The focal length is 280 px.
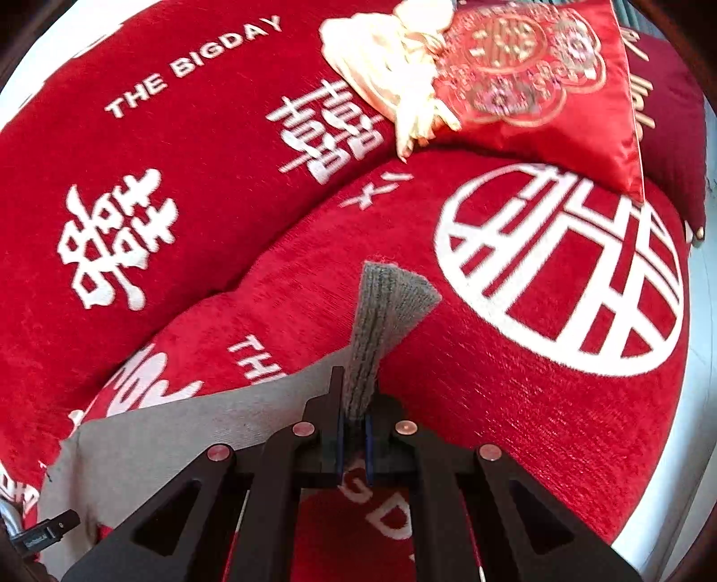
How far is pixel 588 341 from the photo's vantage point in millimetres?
134

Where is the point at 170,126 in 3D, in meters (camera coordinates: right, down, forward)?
(-0.250, -0.249, 0.259)

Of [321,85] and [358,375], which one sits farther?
[321,85]

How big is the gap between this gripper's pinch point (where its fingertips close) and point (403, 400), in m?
0.057

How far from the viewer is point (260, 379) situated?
0.777ft

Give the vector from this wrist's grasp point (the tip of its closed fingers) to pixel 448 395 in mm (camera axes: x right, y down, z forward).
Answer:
(59, 18, 31)

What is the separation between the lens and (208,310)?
337 millimetres

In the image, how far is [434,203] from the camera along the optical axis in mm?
285

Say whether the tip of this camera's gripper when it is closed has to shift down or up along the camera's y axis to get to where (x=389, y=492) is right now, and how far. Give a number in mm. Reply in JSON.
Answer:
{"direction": "down", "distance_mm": 81}

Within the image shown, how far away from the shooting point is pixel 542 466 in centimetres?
10.8

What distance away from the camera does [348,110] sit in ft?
1.139

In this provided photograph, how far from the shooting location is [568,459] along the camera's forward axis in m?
0.102

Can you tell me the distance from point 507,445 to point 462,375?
0.178 feet

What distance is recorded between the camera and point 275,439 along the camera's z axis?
71mm

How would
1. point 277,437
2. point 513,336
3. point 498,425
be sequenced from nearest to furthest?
point 277,437
point 498,425
point 513,336

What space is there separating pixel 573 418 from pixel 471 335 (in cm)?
9.2

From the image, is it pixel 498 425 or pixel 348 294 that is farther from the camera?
pixel 348 294

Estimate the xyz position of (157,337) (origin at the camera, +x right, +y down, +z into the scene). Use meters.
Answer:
(-0.282, 0.043, 0.329)

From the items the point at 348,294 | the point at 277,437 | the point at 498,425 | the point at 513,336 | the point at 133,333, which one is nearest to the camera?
the point at 277,437

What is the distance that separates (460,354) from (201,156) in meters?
0.375

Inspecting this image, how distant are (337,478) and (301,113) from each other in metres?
0.419

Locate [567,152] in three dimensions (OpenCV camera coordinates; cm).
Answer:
(27.6, -19.9, 23.2)

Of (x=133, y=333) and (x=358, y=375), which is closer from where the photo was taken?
(x=358, y=375)

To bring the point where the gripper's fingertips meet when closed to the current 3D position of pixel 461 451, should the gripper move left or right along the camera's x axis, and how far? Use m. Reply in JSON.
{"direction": "right", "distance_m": 0.031}

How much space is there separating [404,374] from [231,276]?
11.62 inches

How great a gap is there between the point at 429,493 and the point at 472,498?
0.80 inches

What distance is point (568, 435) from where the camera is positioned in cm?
11.0
